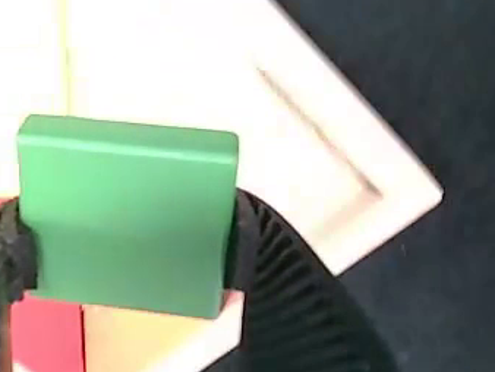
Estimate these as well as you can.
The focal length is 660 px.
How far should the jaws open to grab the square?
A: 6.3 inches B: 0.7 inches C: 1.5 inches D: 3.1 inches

C

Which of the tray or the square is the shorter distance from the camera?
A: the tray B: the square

B

